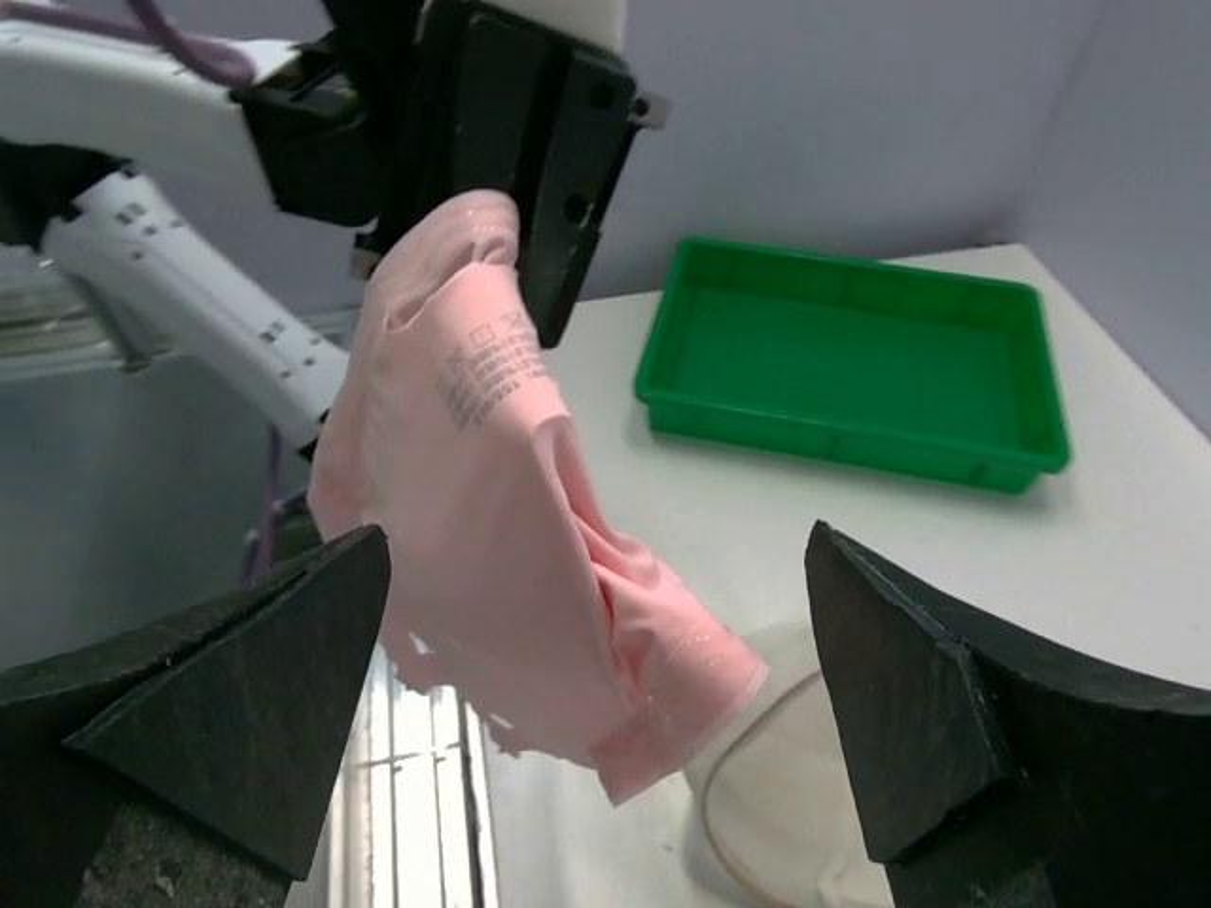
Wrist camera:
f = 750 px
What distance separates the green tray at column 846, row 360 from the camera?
76.5 centimetres
